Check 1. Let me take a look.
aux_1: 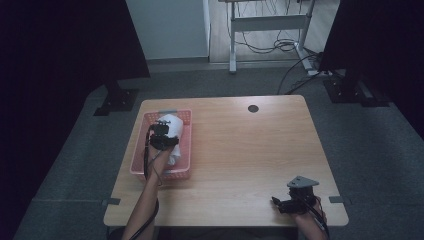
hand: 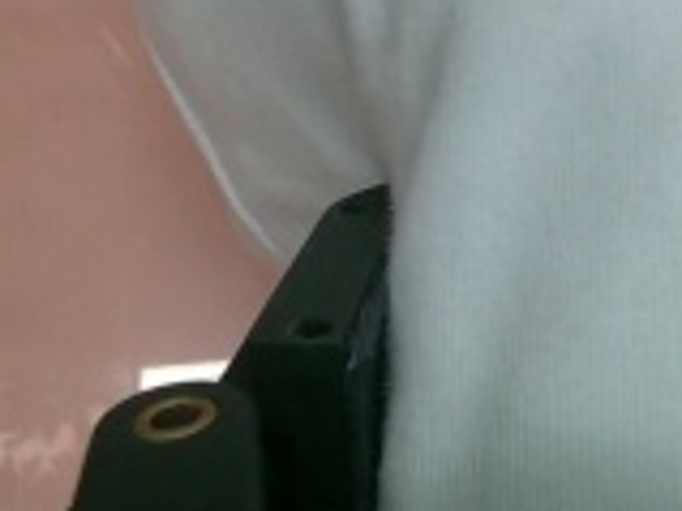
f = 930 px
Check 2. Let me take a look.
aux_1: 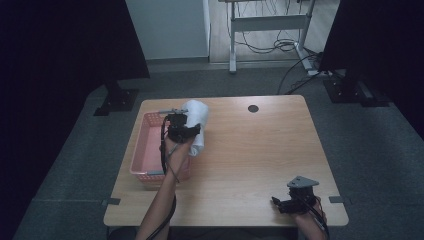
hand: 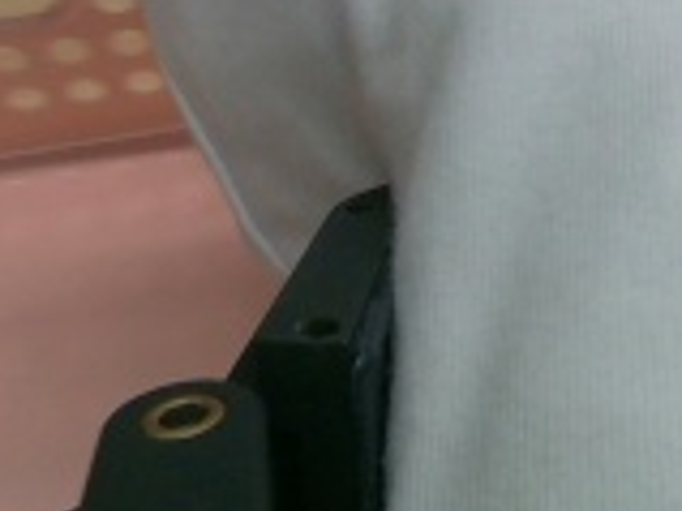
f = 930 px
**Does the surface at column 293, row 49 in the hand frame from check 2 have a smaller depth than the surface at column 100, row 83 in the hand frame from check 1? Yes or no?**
yes

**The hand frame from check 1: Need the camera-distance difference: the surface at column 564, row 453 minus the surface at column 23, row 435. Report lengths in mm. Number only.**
-112

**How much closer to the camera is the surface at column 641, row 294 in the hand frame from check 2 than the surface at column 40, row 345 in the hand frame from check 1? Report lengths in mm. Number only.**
118

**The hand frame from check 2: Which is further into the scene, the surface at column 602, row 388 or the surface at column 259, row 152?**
surface at column 259, row 152

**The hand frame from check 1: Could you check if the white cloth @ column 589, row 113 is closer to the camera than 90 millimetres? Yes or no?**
yes

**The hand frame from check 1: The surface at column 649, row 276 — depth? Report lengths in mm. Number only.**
63

